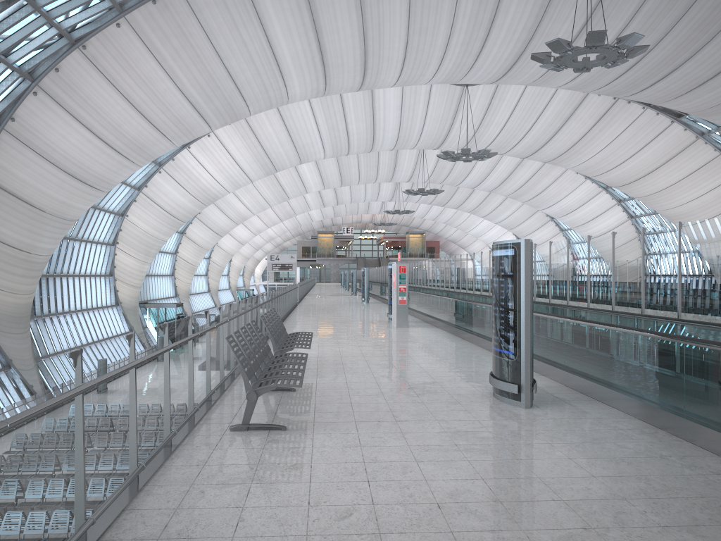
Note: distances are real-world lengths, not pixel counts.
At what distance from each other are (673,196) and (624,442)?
4965 cm

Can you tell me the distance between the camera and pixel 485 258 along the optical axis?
18.7 m

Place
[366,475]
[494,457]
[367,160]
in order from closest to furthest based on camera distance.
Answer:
[366,475]
[494,457]
[367,160]

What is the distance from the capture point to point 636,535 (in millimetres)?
3552

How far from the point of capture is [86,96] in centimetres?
2548

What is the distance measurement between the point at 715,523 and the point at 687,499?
418 mm

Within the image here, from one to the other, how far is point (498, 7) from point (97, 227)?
28134 mm

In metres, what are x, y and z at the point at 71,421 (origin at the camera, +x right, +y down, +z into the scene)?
(-1.57, 0.82, 3.40)

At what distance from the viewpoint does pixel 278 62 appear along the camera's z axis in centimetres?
2779

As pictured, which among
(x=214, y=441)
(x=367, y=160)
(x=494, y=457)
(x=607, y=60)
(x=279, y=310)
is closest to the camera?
(x=494, y=457)

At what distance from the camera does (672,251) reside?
870 cm

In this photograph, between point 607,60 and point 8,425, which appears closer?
point 8,425

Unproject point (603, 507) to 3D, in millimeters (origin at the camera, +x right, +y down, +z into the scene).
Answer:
(1544, 1508, 3975)

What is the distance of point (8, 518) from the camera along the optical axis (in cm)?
272

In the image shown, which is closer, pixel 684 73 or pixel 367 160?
pixel 684 73

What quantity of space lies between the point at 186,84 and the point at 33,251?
1089cm

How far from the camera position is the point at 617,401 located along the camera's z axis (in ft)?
22.5

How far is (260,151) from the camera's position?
45283 mm

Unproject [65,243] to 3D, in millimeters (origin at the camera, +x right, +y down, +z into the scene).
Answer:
(-17338, -1595, 36739)

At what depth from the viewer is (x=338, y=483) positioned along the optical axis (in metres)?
4.43

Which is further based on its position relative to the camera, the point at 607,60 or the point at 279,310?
the point at 607,60

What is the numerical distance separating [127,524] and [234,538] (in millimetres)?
702

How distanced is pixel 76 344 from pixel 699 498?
38.8 m
